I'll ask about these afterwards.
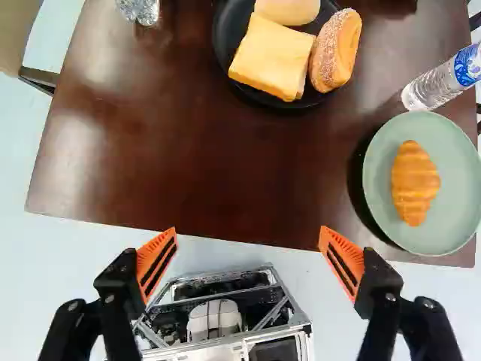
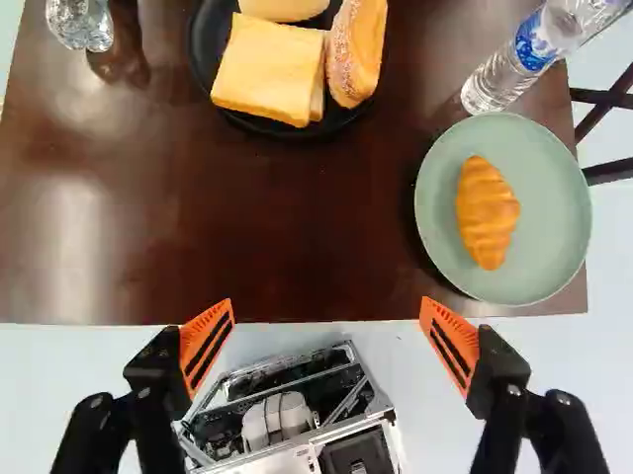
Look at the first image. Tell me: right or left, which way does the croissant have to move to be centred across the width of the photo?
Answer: left
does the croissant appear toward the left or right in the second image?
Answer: right
